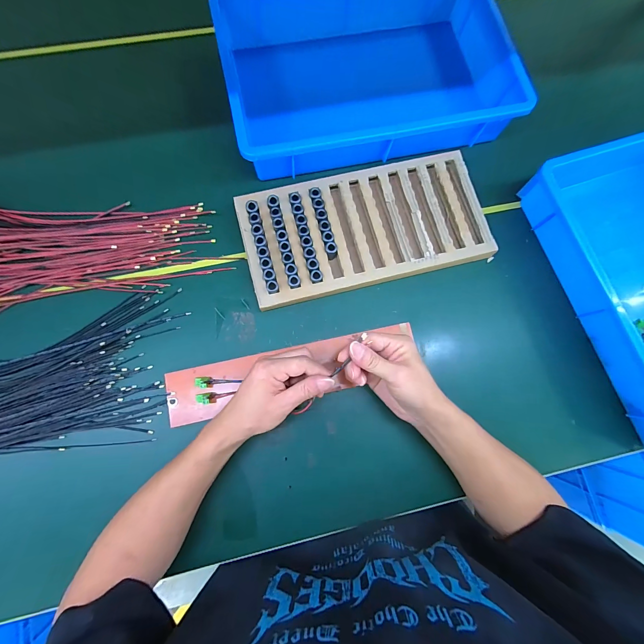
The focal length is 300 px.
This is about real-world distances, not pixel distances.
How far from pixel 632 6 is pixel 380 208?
0.635 metres

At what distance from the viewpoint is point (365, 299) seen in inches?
17.06

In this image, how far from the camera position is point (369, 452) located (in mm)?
416

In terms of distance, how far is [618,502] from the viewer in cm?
76.4

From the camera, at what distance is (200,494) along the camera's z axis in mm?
345

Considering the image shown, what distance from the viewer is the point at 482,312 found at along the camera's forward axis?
451mm

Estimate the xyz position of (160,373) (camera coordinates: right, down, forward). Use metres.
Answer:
(-0.220, 0.070, 0.413)

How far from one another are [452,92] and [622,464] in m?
0.931

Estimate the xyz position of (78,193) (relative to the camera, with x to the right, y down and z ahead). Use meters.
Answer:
(-0.485, -0.256, 0.603)

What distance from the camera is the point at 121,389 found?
0.398m

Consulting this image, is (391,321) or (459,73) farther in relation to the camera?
(459,73)

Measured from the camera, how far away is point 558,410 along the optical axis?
0.427 m

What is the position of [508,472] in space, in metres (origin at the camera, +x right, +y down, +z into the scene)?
(0.214, 0.173, 0.348)

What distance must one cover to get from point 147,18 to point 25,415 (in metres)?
1.053

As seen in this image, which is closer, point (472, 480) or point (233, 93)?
point (472, 480)

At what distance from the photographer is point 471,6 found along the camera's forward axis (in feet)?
1.587

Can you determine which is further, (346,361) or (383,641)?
(346,361)

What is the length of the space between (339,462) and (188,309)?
0.299 m

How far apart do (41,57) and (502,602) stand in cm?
93.6

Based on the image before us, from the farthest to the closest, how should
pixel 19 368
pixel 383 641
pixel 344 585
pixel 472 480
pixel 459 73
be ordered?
pixel 459 73, pixel 19 368, pixel 472 480, pixel 344 585, pixel 383 641

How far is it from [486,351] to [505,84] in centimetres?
40.3

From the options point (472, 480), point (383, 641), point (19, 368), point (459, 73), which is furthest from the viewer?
point (459, 73)

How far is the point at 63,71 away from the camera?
1.671 feet
